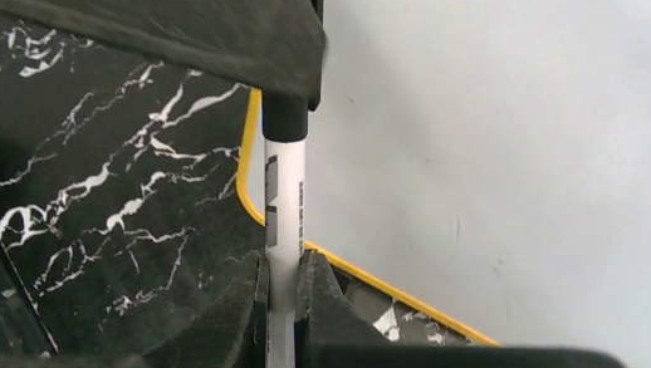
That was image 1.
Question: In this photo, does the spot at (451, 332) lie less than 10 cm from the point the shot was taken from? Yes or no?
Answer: No.

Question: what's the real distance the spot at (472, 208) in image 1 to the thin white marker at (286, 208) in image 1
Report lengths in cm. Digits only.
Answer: 14

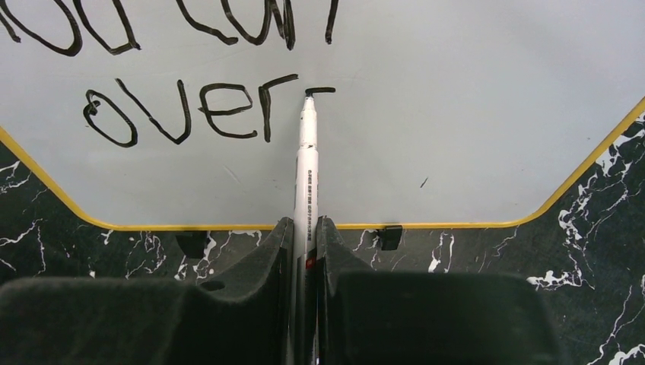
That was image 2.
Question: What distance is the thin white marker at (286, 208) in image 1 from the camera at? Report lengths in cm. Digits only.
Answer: 13

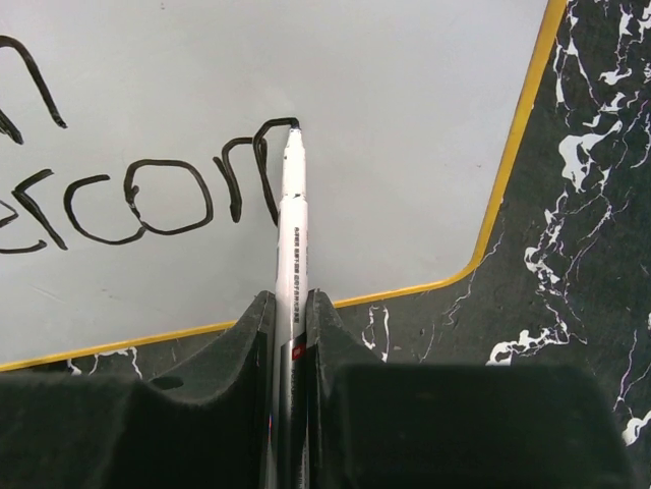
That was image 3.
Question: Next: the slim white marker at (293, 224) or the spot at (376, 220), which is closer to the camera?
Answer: slim white marker at (293, 224)

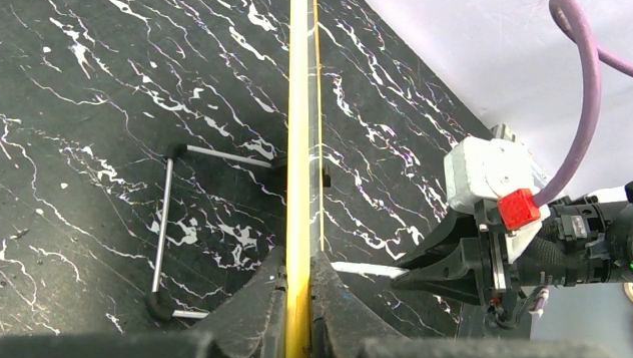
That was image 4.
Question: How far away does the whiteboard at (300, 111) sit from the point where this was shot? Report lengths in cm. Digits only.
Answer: 14

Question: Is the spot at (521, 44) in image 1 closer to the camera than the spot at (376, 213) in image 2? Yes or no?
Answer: Yes.

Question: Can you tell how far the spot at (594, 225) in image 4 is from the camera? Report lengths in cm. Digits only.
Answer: 29

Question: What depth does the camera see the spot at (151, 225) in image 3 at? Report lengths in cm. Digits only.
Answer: 19

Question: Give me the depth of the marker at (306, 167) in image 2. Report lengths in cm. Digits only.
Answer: 14

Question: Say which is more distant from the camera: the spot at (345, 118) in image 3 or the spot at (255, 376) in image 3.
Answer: spot at (345, 118) in image 3

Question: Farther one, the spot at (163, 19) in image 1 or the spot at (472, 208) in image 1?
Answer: spot at (472, 208) in image 1

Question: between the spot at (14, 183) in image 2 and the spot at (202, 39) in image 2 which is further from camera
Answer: spot at (14, 183) in image 2

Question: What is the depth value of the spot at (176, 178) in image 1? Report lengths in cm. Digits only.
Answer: 37

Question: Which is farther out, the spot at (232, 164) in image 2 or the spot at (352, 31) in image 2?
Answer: spot at (232, 164) in image 2

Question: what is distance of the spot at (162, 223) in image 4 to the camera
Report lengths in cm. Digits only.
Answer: 35

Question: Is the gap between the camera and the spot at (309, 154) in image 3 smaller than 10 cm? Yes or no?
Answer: No.

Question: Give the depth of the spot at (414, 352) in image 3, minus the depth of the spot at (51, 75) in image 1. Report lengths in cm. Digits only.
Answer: -10

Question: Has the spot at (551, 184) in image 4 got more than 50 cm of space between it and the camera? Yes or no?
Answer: No.

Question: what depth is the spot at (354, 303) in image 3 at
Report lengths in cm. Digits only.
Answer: 30

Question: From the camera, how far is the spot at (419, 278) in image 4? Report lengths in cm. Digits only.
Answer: 35

